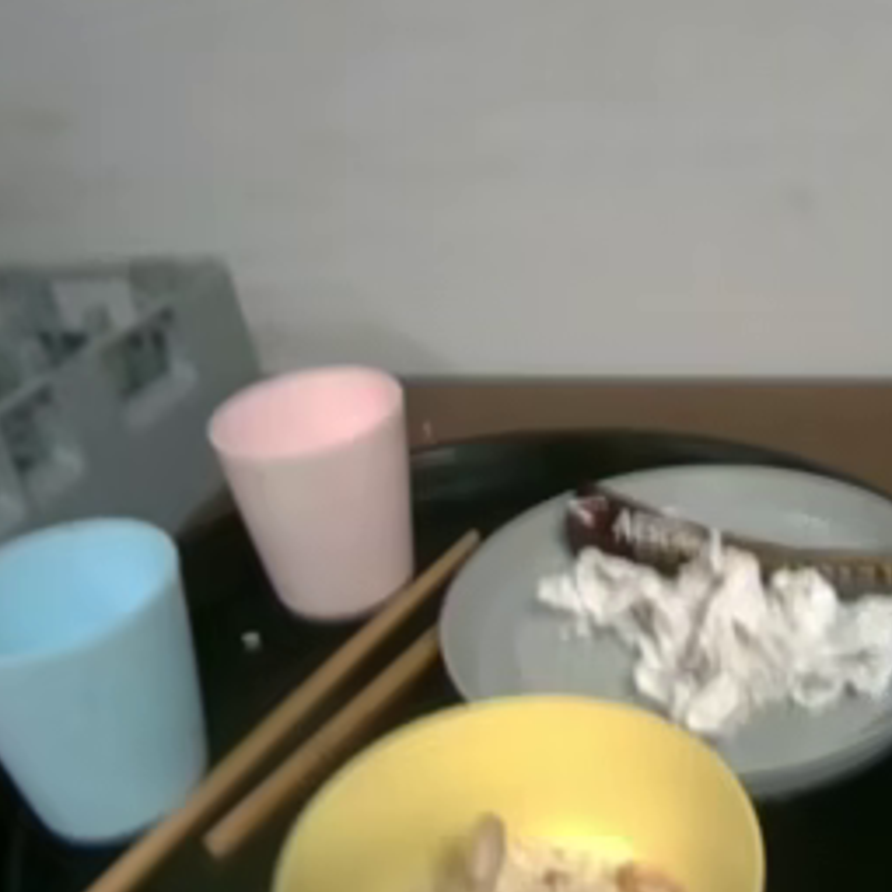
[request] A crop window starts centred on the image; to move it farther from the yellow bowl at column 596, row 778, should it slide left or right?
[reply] left
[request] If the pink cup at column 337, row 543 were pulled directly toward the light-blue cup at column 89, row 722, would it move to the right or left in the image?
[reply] left
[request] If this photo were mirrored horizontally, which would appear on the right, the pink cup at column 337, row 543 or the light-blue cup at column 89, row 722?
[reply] the light-blue cup
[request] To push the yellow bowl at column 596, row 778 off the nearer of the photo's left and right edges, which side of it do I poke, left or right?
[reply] left
